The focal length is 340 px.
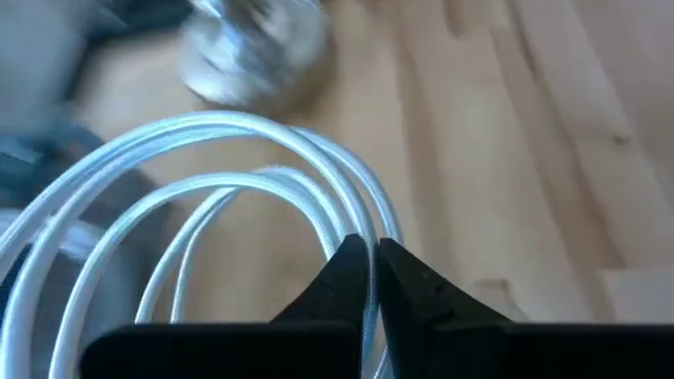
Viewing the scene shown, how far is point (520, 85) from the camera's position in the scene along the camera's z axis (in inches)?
8.18

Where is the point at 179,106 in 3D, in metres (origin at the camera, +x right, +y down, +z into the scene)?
(-0.130, -0.070, 0.275)

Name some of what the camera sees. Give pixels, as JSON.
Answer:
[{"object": "white cable", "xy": [239, 121]}]

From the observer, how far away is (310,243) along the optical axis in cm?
20.0

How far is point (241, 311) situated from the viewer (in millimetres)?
194

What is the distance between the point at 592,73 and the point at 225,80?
0.24 m

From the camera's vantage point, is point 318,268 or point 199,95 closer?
point 318,268

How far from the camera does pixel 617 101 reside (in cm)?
18.9

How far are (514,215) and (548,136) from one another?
0.172 ft

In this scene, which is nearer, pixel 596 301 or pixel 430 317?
pixel 430 317

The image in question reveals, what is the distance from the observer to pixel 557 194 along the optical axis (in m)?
0.18

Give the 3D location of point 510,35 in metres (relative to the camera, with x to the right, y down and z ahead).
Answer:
(0.113, -0.105, 0.224)

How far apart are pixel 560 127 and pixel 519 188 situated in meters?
0.04

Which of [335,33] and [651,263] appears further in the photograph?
[335,33]

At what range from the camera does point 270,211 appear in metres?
0.22

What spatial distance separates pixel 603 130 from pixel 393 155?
115mm

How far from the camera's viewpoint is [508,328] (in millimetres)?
36

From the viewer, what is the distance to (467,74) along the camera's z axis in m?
0.22
